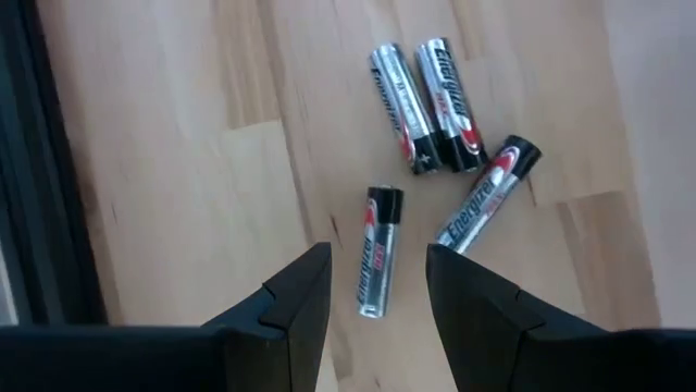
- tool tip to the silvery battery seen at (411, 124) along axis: 3.5 centimetres
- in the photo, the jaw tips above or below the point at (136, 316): above
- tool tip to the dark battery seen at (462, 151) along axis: 3.0 centimetres
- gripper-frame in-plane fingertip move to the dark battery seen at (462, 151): 3.0 centimetres right, 2.8 centimetres up
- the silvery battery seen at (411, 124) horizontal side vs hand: right
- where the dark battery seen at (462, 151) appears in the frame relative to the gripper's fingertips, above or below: above
